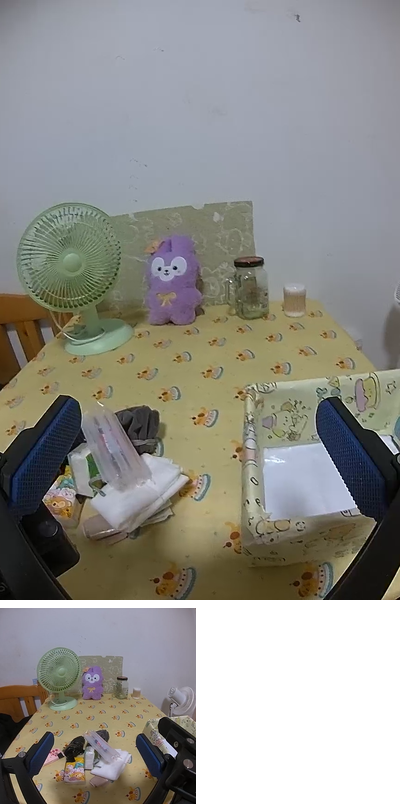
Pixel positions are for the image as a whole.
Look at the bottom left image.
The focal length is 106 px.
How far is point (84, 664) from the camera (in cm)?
69.5
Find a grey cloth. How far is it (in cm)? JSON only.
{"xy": [103, 734], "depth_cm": 29.3}
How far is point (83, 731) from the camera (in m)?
0.39
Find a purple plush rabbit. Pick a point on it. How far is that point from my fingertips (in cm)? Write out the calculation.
Where the fingertips would meet: pixel (94, 730), depth ≈ 13.1 cm
Purple plush rabbit: pixel (92, 683), depth ≈ 64.7 cm
Forward = object depth − fingertip depth = 64.7 − 13.1 = 51.6 cm
Right of the fingertips ≈ -0.9 cm
Down from the fingertips ≈ -16.0 cm
Straight-line distance = √(forward² + right² + down²) = √(51.6² + (-0.9)² + (-16.0)²) = 54.0 cm
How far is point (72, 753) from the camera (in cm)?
24.6
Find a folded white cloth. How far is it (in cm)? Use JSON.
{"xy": [110, 768], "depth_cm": 20.1}
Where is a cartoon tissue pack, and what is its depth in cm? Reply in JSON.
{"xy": [74, 771], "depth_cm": 21.0}
